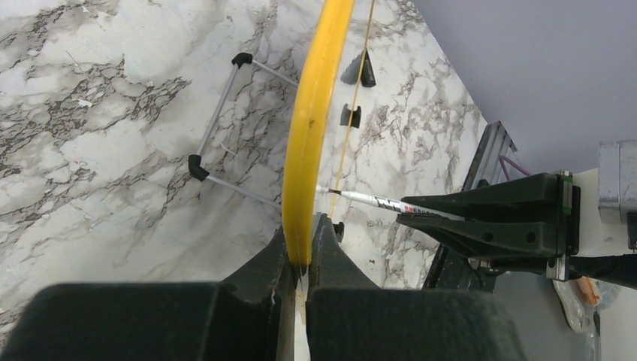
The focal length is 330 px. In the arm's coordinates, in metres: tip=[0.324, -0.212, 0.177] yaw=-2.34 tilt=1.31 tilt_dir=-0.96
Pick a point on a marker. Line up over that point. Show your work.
Marker: pixel (396, 206)
Going straight down, the gripper lands at: (197, 265)
Offset right in the image ≈ 0.144 m
Offset up in the image ≈ 0.055 m
Image right, in the arm's axes = (cos(yaw), sin(yaw)) = (cos(-2.34), sin(-2.34)) = (-0.696, -0.718)
Image up, in the arm's axes = (-sin(yaw), cos(yaw)) = (0.718, -0.696)
Move = offset right × image right + offset up × image up = 0.144 × (-0.696, -0.718) + 0.055 × (0.718, -0.696) = (-0.061, -0.142) m
New position = tip + move = (0.324, -0.212) + (-0.061, -0.142) = (0.263, -0.354) m
Length of the move = √((-0.061)² + (-0.142)²) = 0.155 m
Lined up before the move (within 0.02 m)? 0.155 ≥ 0.02, so no
